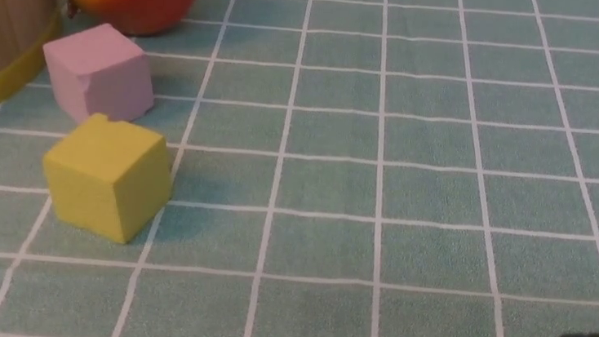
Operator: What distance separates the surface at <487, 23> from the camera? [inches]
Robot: 18.2 inches
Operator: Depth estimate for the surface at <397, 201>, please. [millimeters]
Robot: 335 millimeters
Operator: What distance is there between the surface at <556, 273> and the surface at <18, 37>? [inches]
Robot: 11.1 inches
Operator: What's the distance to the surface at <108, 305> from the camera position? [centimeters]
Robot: 28.6 centimeters
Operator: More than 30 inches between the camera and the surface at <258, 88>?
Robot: no
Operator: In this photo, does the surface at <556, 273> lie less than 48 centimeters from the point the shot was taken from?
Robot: yes
